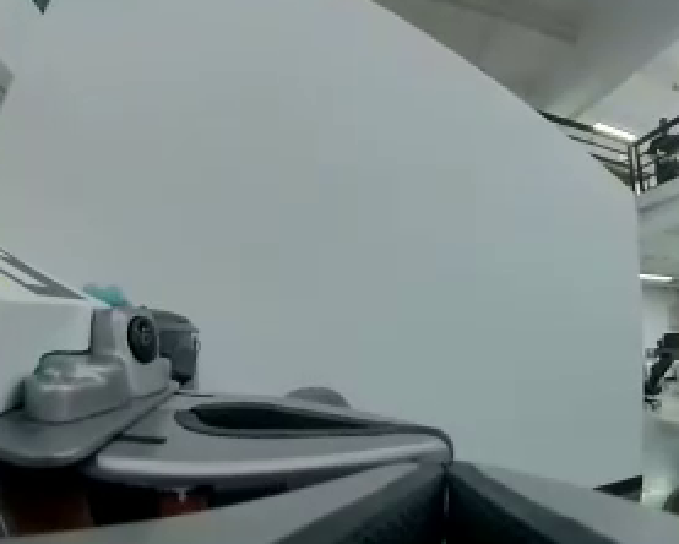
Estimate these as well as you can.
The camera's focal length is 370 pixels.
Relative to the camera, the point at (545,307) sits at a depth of 6 feet.
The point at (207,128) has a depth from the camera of 6 feet.
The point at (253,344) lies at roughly 5 feet from the camera.
